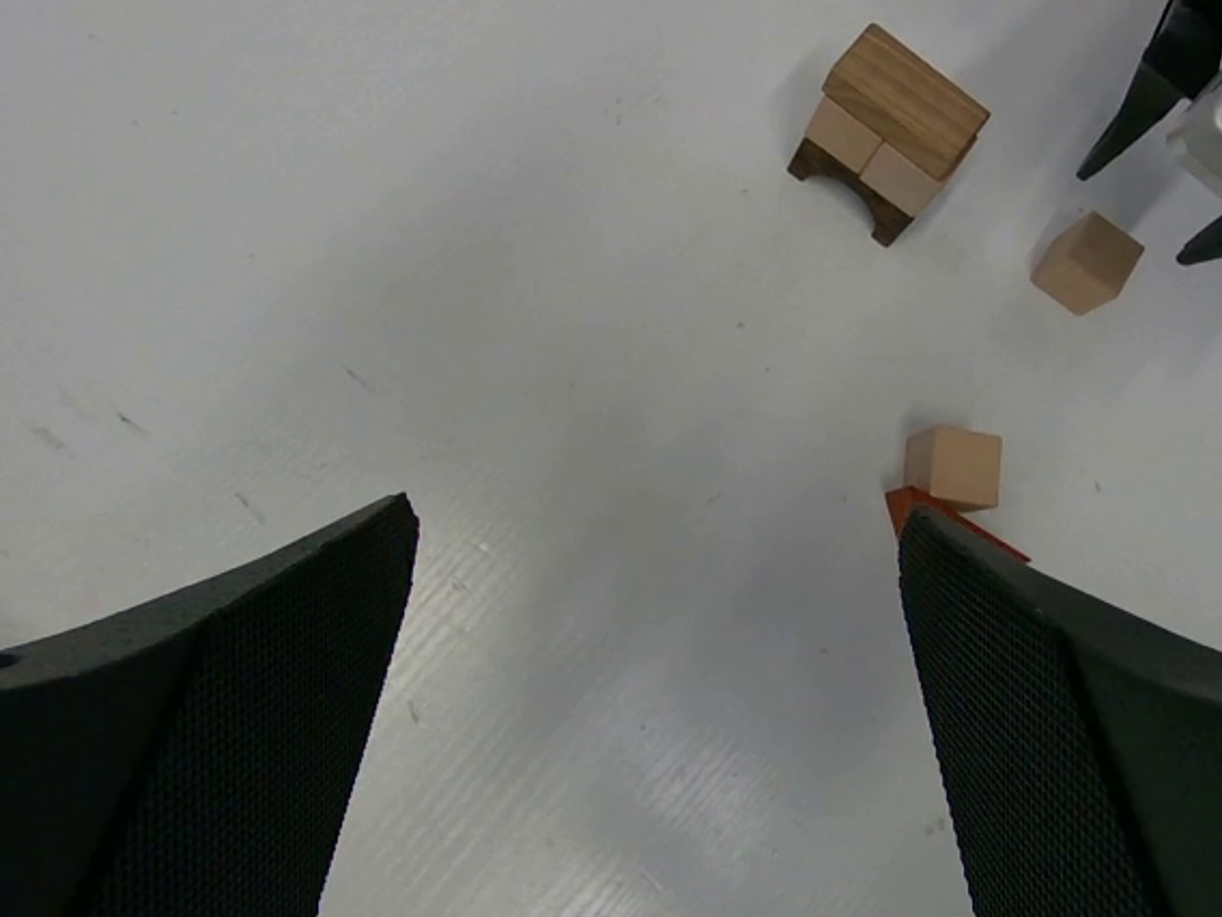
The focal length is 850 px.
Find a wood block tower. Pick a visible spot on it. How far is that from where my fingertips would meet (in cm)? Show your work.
Where the fingertips would meet: pixel (651, 518), depth: about 14.9 cm
Wood block tower: pixel (891, 132), depth: about 32.6 cm
Forward = object depth - fingertip depth = 32.6 - 14.9 = 17.7 cm
Right of the fingertips: about 8.6 cm
Down from the fingertips: about -12.9 cm
Distance = sqrt(forward^2 + right^2 + down^2) = sqrt(17.7^2 + 8.6^2 + (-12.9)^2) = 23.5 cm
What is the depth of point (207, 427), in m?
0.328
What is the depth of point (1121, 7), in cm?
43.9
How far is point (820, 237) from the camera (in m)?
0.385
